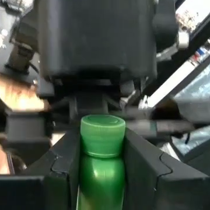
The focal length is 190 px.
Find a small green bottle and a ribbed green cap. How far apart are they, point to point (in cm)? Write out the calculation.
Small green bottle: pixel (100, 169), depth ≈ 8.4 cm
Ribbed green cap: pixel (100, 131), depth ≈ 8.4 cm
Difference in the image plane ≈ 1.7 cm
Depth difference = 8.4 − 8.4 = 0.0 cm
Straight-line distance = √(difference in the image plane² + depth difference²) = √(1.7² + 0.0²) = 1.7 cm
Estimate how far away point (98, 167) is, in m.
0.085
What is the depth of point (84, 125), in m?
0.089
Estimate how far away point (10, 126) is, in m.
0.115
